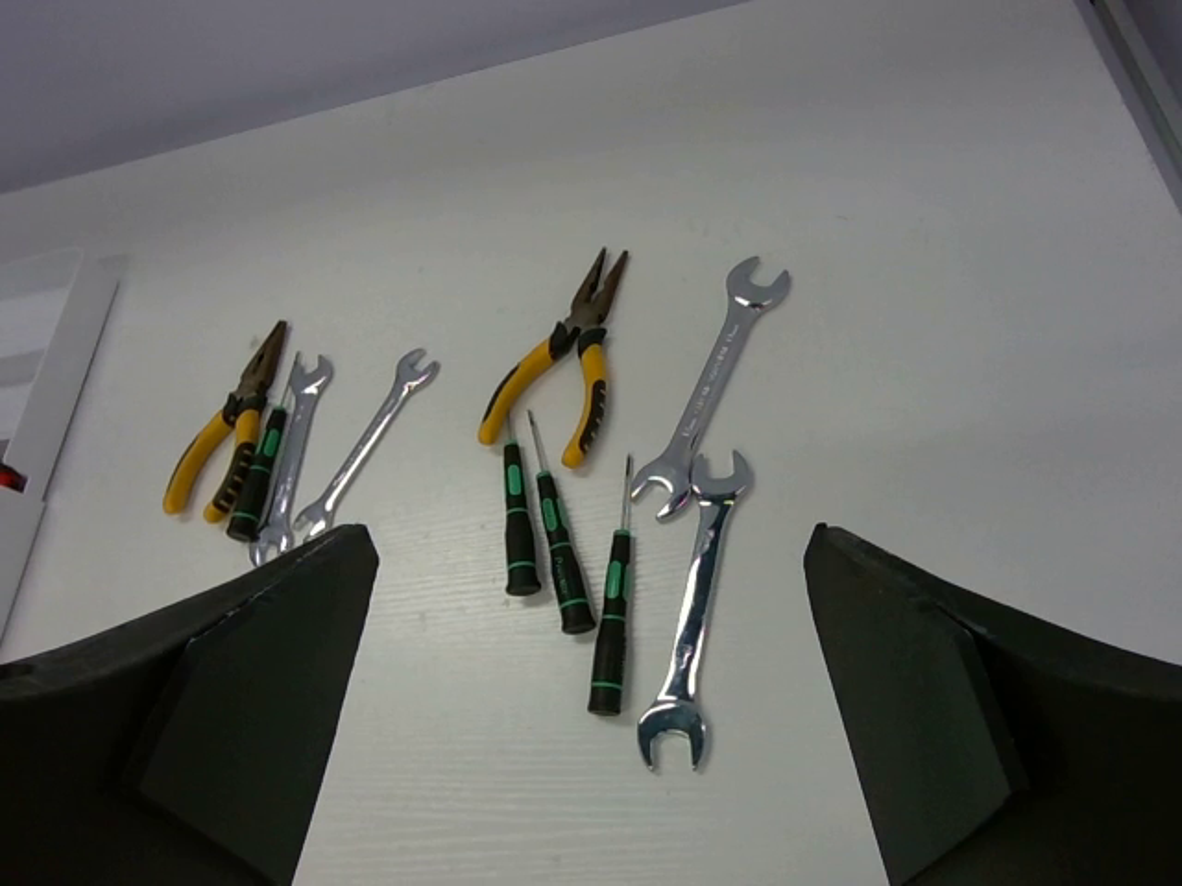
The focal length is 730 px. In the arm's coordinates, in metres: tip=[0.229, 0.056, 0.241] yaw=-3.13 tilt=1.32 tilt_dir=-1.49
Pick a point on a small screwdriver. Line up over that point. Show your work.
Small screwdriver: pixel (604, 700)
Where the gripper would land: (717, 690)
Offset right in the image ≈ -0.053 m
Offset up in the image ≈ -0.004 m
Image right, in the arm's axes = (cos(yaw), sin(yaw)) = (cos(-3.13), sin(-3.13)) = (-1.000, -0.012)
Image up, in the arm's axes = (-sin(yaw), cos(yaw)) = (0.012, -1.000)
Move = offset right * image right + offset up * image up = -0.053 * (-1.000, -0.012) + (-0.004) * (0.012, -1.000) = (0.053, 0.005) m
Target = tip + move = (0.229, 0.056) + (0.053, 0.005) = (0.282, 0.061) m
Distance to move = sqrt(0.053^2 + 0.005^2) = 0.053 m
Lined up already (within 0.02 m)? 0.053 >= 0.02, so no
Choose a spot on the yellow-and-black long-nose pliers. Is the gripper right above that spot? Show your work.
Yellow-and-black long-nose pliers: pixel (241, 416)
Where the gripper would land: (717, 690)
Offset right in the image ≈ -0.315 m
Offset up in the image ≈ 0.192 m
Image right, in the arm's axes = (cos(yaw), sin(yaw)) = (cos(-3.13), sin(-3.13)) = (-1.000, -0.012)
Image up, in the arm's axes = (-sin(yaw), cos(yaw)) = (0.012, -1.000)
Move = offset right * image right + offset up * image up = -0.315 * (-1.000, -0.012) + 0.192 * (0.012, -1.000) = (0.317, -0.188) m
Target = tip + move = (0.229, 0.056) + (0.317, -0.188) = (0.546, -0.132) m
Distance to move = sqrt(0.317^2 + (-0.188)^2) = 0.369 m
Lined up (within 0.02 m)? 0.369 >= 0.02, so no
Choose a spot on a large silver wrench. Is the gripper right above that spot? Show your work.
Large silver wrench: pixel (748, 299)
Where the gripper would land: (717, 690)
Offset right in the image ≈ 0.038 m
Offset up in the image ≈ 0.230 m
Image right, in the arm's axes = (cos(yaw), sin(yaw)) = (cos(-3.13), sin(-3.13)) = (-1.000, -0.012)
Image up, in the arm's axes = (-sin(yaw), cos(yaw)) = (0.012, -1.000)
Move = offset right * image right + offset up * image up = 0.038 * (-1.000, -0.012) + 0.230 * (0.012, -1.000) = (-0.035, -0.230) m
Target = tip + move = (0.229, 0.056) + (-0.035, -0.230) = (0.194, -0.174) m
Distance to move = sqrt((-0.035)^2 + (-0.230)^2) = 0.233 m
Lined up (within 0.02 m)? 0.233 >= 0.02, so no
